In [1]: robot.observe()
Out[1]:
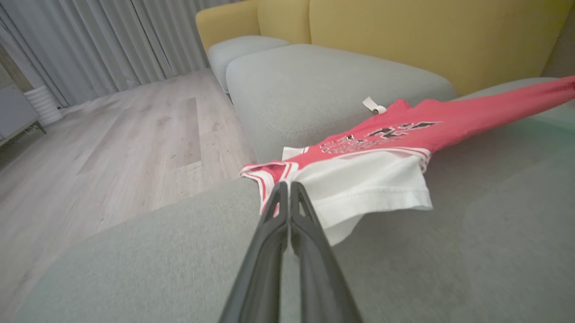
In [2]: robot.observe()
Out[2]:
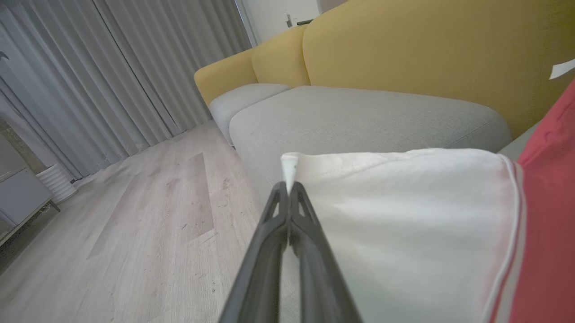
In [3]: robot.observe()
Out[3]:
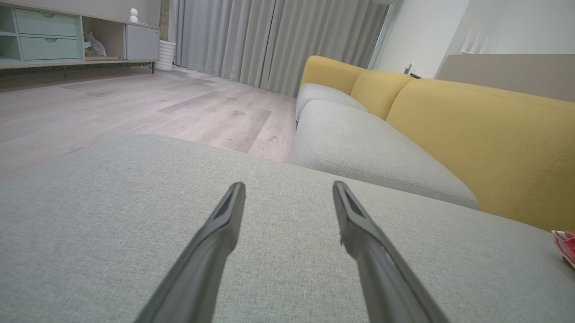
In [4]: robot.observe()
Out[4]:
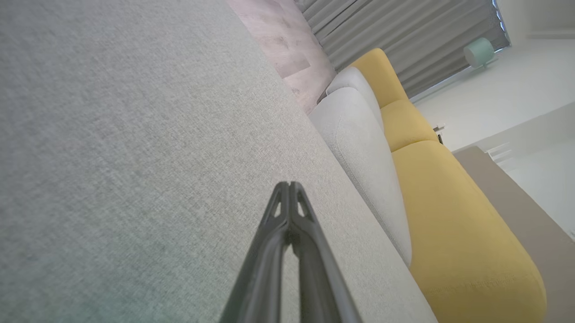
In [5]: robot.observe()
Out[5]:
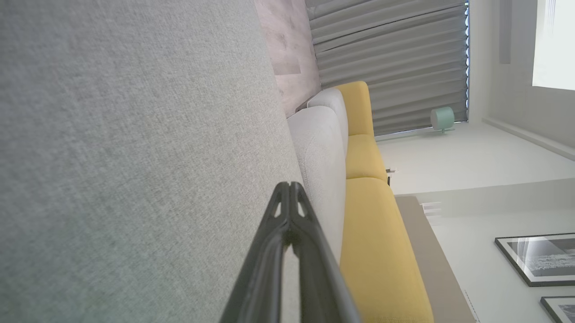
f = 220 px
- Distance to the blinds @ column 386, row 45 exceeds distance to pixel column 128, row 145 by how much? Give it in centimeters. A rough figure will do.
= 292
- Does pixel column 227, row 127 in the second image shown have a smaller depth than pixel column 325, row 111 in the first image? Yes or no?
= No.
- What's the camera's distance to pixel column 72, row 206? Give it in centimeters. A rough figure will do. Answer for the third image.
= 21
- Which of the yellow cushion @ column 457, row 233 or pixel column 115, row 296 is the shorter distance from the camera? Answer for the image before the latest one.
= pixel column 115, row 296
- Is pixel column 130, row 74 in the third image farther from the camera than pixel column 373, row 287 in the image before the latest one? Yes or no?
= Yes.
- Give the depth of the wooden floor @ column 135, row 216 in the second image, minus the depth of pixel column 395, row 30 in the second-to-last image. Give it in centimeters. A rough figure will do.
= -154
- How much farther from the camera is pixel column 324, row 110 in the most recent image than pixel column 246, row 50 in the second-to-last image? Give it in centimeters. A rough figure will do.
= 102
